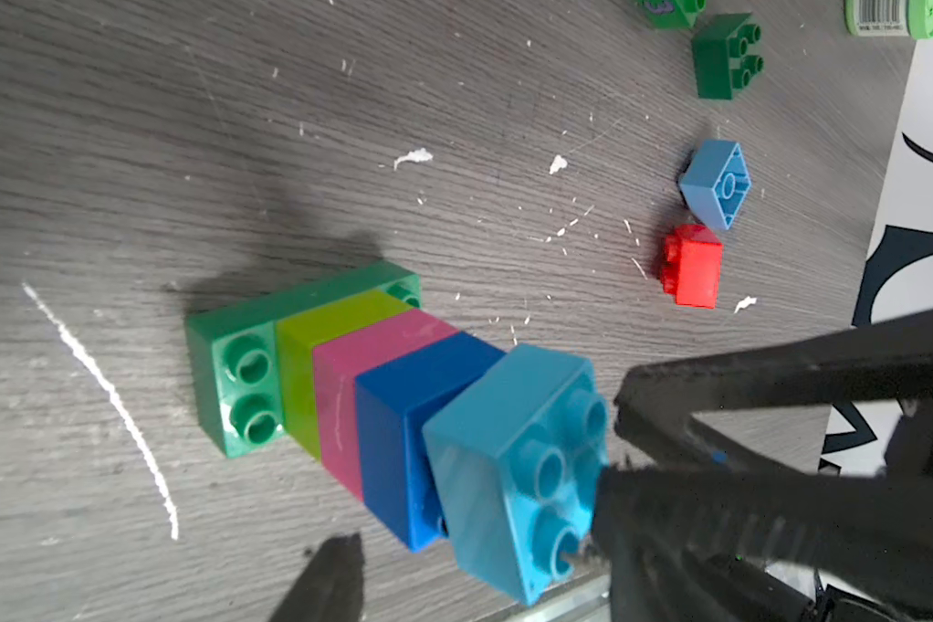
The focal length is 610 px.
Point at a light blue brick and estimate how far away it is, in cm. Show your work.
Position in the image: (717, 180)
Edge pixels: (696, 216), (739, 146)
Size in pixels = √((739 − 696)² + (216 − 146)²) = 82 px
True size ≈ 4.1 cm
Distance = focal length × true size / size in pixels = 610 × 4.1 / 82 = 30.5 cm
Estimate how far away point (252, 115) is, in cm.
16.4
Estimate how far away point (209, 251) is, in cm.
16.2
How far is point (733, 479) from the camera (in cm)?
9.7
